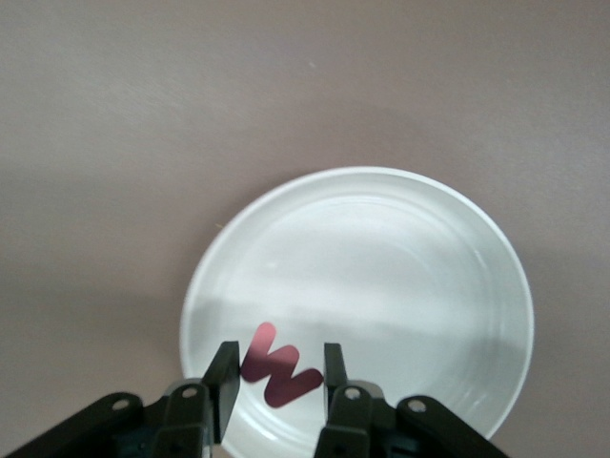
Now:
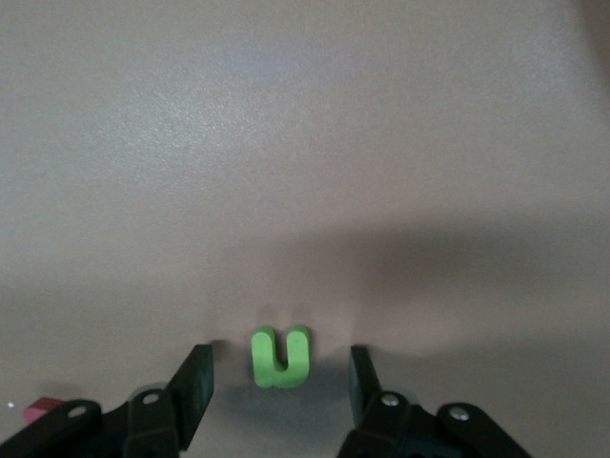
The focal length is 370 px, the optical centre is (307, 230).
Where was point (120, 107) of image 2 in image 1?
out of view
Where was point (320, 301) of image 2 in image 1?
out of view
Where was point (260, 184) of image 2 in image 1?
out of view
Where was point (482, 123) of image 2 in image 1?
[105, 368]
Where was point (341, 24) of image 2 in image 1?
[34, 287]
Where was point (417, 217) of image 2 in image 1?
[56, 407]
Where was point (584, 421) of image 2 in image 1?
out of view
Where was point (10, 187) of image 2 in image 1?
out of view
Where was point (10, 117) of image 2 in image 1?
out of view
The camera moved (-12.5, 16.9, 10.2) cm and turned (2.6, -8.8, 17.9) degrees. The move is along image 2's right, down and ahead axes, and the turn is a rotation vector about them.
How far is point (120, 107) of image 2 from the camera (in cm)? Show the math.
In image 1: out of view, so can't triangulate
Depth ≈ 15.2 cm
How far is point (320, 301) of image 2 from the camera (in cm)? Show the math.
In image 1: out of view, so can't triangulate
Depth ≈ 15.4 cm
